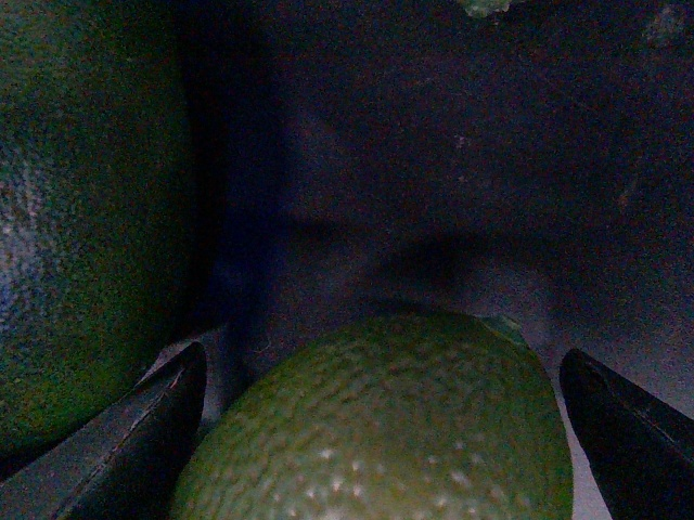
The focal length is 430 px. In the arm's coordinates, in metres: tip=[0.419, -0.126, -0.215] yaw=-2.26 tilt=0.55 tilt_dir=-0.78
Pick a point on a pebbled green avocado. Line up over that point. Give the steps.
Pebbled green avocado: at (380, 423)
Spot straight below the gripper: (381, 361)
Offset right in the image ≈ -0.006 m
Offset up in the image ≈ 0.000 m
Image right, in the arm's axes = (cos(yaw), sin(yaw)) = (cos(-2.26), sin(-2.26)) = (-0.636, -0.772)
Image up, in the arm's axes = (-sin(yaw), cos(yaw)) = (0.772, -0.636)
Move = offset right · image right + offset up · image up = -0.006 · (-0.636, -0.772) + 0.000 · (0.772, -0.636) = (0.004, 0.005) m
New position = tip + move = (0.419, -0.126) + (0.004, 0.005) = (0.423, -0.121) m
Length of the move = √(0.004² + 0.005²) = 0.006 m
Lined up already (within 0.02 m)? 0.006 < 0.02, so yes
